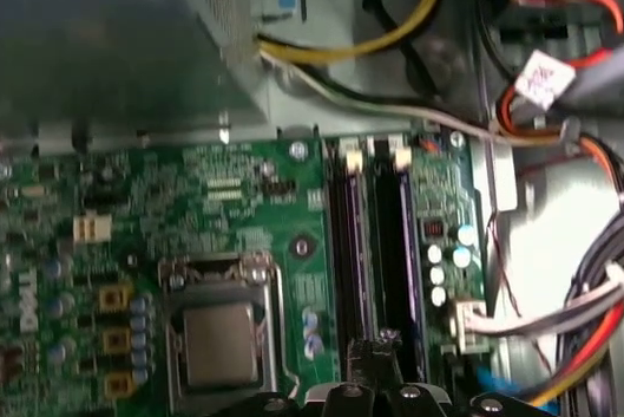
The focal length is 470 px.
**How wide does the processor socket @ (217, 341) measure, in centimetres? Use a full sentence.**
The processor socket @ (217, 341) is approximately 3.0 centimetres in width.

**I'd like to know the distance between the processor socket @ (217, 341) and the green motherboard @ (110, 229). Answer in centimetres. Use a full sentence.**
The straight-line distance between the processor socket @ (217, 341) and the green motherboard @ (110, 229) is 6.9 centimetres.

